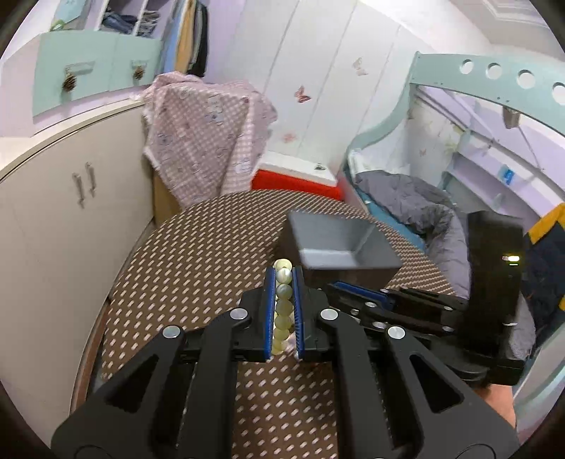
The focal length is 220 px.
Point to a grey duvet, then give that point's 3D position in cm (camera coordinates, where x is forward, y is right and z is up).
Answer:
[405, 197], at (127.6, 80.2, 13.8)

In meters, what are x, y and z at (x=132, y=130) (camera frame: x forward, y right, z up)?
(0.657, -0.593, 0.347)

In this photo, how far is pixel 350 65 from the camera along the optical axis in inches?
49.59

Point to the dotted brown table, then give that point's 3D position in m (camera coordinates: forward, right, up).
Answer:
[198, 254], at (0.253, -0.105, -0.044)

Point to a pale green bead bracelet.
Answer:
(283, 311)

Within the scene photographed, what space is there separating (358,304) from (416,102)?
1931mm

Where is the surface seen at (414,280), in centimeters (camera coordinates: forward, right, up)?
(33.3, 23.5, -11.2)

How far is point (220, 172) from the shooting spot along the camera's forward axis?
926 millimetres

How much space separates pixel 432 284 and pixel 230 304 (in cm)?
36.9

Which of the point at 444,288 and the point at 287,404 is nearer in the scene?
the point at 287,404

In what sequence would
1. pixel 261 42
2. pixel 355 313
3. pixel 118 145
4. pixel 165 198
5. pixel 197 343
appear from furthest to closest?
pixel 261 42
pixel 165 198
pixel 118 145
pixel 355 313
pixel 197 343

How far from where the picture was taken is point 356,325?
2.68 inches

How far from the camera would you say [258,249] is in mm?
294

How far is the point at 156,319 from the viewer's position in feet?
0.554

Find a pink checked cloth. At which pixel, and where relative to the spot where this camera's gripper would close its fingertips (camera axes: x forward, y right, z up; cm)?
(208, 134), offset (71.4, -31.6, 39.2)

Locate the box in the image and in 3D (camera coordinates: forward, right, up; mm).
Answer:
(338, 247), at (328, 85, -44)

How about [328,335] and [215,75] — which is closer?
[328,335]

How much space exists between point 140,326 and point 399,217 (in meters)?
1.306

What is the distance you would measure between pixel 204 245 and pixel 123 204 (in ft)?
2.441

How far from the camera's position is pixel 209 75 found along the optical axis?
120.6 centimetres

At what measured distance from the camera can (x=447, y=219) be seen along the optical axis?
896 millimetres

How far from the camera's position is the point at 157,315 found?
0.565 ft

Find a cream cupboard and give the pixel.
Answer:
[71, 197]
